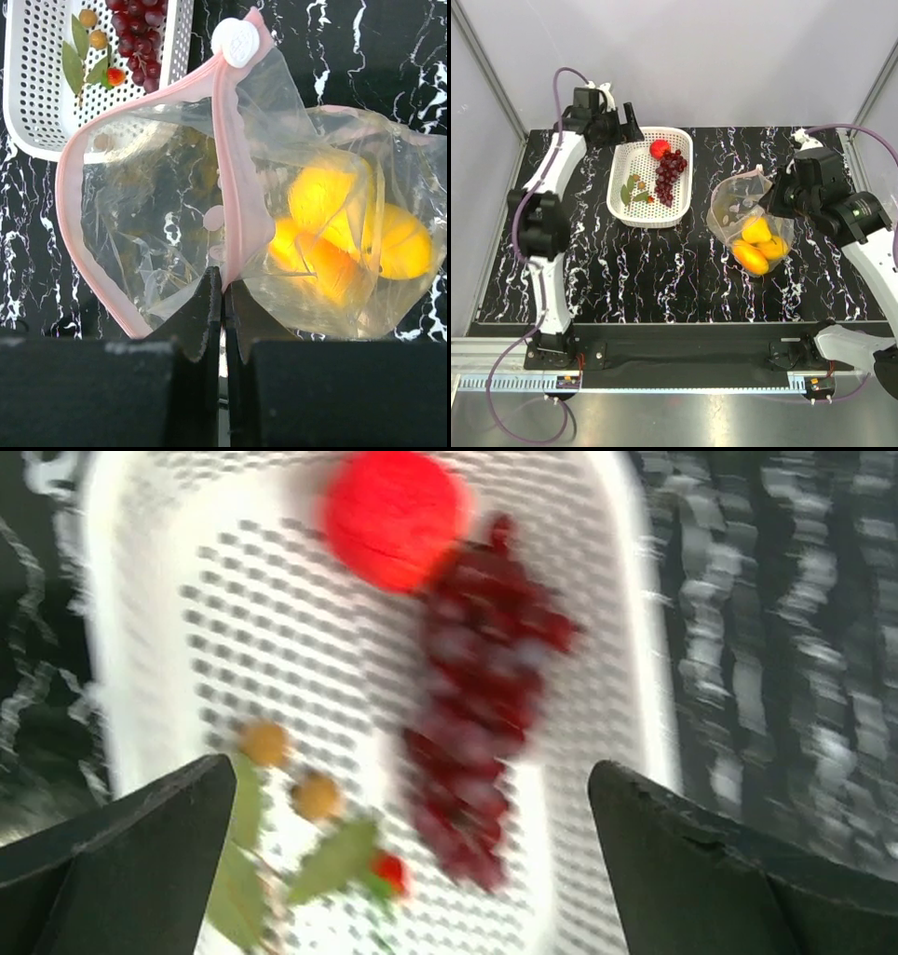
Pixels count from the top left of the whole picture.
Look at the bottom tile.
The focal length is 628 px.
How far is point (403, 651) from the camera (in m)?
0.344
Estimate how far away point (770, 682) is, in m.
0.474
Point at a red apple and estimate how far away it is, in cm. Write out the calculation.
Position in the image: (394, 514)
Edge pixels: (345, 565), (436, 459)
Apparent size = √((436 - 345)² + (565 - 459)²) = 140 px
Real size ≈ 6.4 cm
Distance = focal length · real size / apparent size = 628 · 6.4 / 140 = 28.7 cm
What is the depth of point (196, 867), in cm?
12.5
